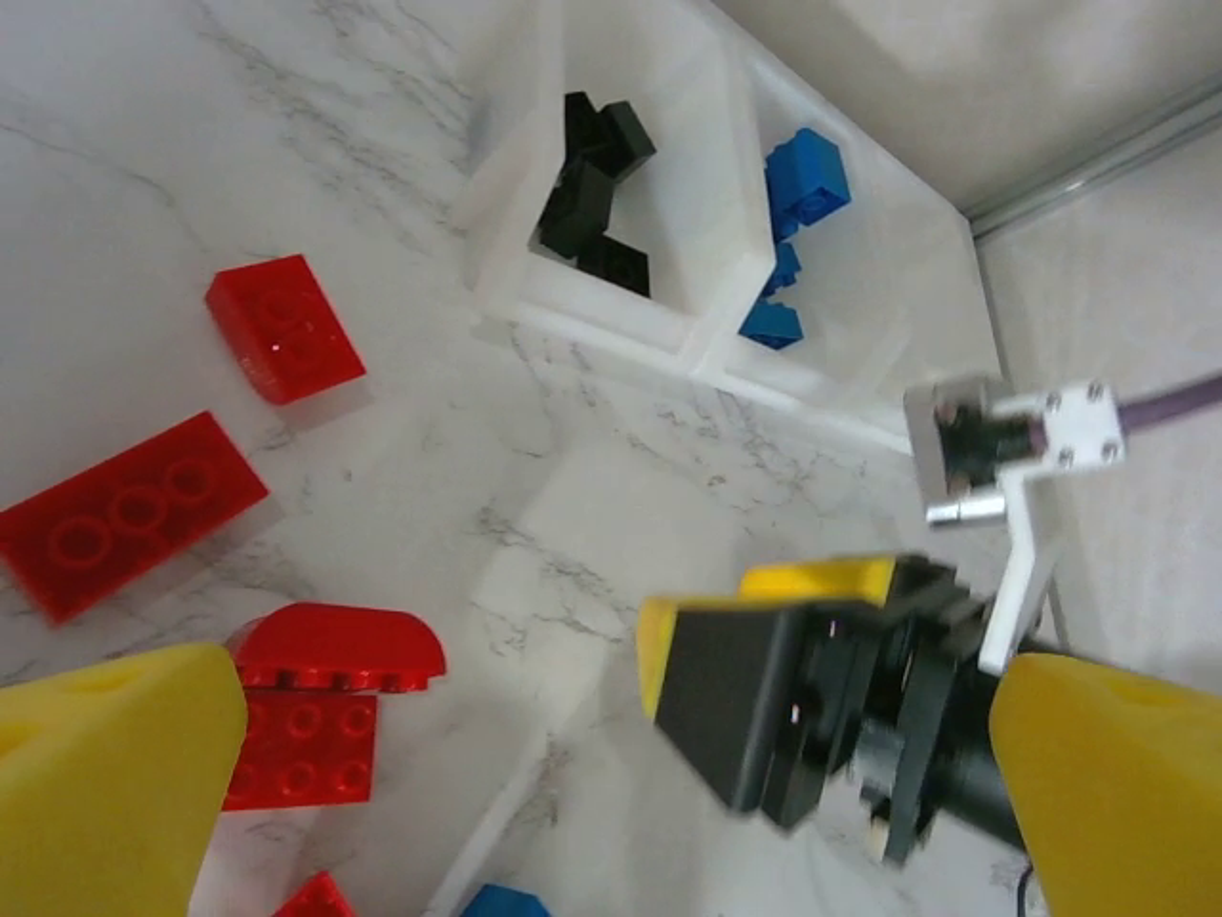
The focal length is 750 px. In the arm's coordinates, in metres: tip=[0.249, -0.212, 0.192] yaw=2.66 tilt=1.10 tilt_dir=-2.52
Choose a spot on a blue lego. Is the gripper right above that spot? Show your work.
Blue lego: at (774, 325)
Spot straight below the gripper: (219, 731)
Gap right in the image ~ 0.238 m
Gap up in the image ~ 0.226 m
Image right, in the arm's axes = (cos(yaw), sin(yaw)) = (cos(2.66), sin(2.66)) = (-0.886, 0.463)
Image up, in the arm's axes = (-sin(yaw), cos(yaw)) = (-0.463, -0.886)
Move = gap right * image right + gap up * image up = 0.238 * (-0.886, 0.463) + 0.226 * (-0.463, -0.886) = (-0.316, -0.090) m
Goal = tip + move = (0.249, -0.212) + (-0.316, -0.090) = (-0.067, -0.302) m
Distance to move = sqrt((-0.316)**2 + (-0.090)**2) = 0.329 m
Lined up (within 0.02 m)? 0.329 >= 0.02, so no
